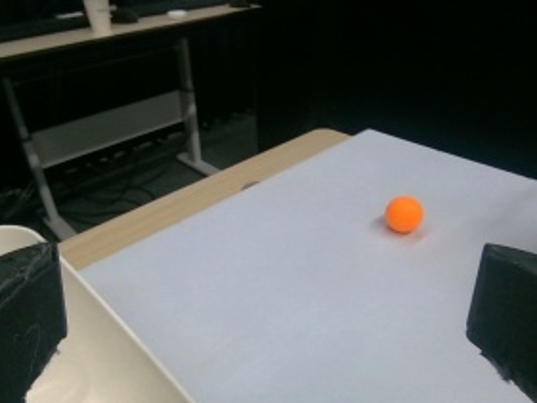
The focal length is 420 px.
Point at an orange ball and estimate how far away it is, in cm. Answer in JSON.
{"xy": [406, 209], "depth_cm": 45.8}
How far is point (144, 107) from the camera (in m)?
1.87
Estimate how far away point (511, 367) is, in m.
0.07
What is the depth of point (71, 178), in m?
2.06
